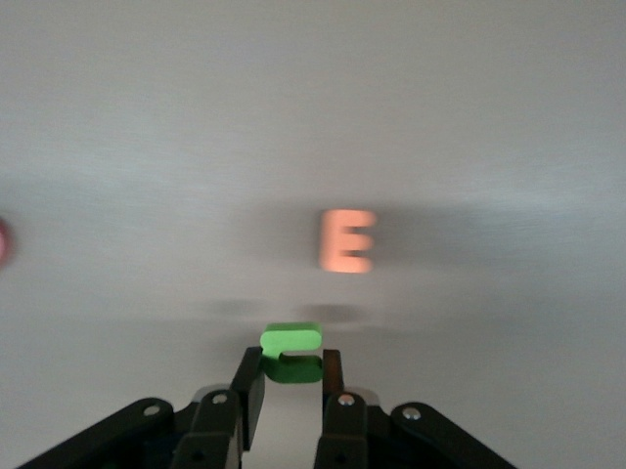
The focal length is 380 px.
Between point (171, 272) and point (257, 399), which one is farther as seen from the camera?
point (171, 272)

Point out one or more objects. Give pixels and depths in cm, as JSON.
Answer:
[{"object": "green letter", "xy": [291, 337], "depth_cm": 14.4}]

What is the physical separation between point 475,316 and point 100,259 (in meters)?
0.199

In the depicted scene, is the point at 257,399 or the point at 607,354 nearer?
the point at 257,399

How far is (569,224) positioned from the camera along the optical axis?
20.1 centimetres

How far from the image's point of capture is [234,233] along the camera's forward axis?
0.195m

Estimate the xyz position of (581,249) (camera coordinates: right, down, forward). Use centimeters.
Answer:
(14.3, 0.6, 20.3)

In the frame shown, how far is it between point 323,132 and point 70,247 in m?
0.142

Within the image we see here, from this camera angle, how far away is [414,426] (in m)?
0.104

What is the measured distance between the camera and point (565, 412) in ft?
0.690

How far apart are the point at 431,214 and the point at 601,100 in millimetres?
107

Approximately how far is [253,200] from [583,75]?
0.183 meters

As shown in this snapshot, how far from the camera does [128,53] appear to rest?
18.6 cm

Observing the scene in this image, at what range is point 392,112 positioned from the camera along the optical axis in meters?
0.193

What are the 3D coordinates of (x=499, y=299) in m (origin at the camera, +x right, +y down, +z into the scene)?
(0.099, 0.033, 0.203)

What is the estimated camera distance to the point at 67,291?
0.194m

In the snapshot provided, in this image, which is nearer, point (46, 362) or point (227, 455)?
point (227, 455)

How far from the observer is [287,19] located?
187 mm
